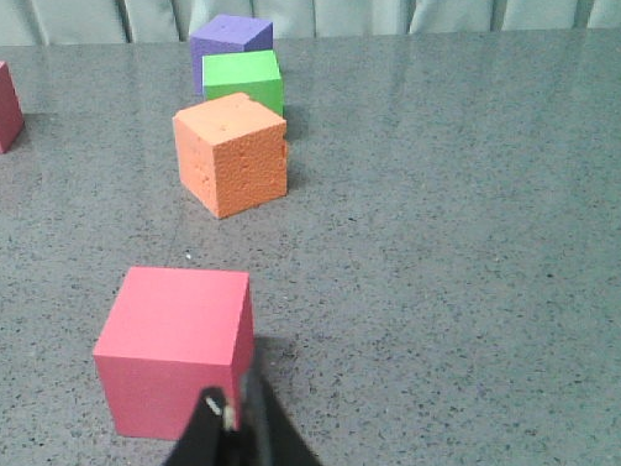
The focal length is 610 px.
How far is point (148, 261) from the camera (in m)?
0.41
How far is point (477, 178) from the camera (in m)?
0.46
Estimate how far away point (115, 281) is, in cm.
39.5
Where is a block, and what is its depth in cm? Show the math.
Location: (175, 338)
Edge pixels: (169, 438), (176, 269)
Size in the image = √((176 - 169)² + (438 - 269)²) = 169 px
Actual size ≈ 8.2 cm
Depth = focal length × actual size / size in the image = 610 × 8.2 / 169 = 29.6 cm
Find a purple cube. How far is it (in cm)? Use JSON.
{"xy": [227, 32], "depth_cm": 56.6}
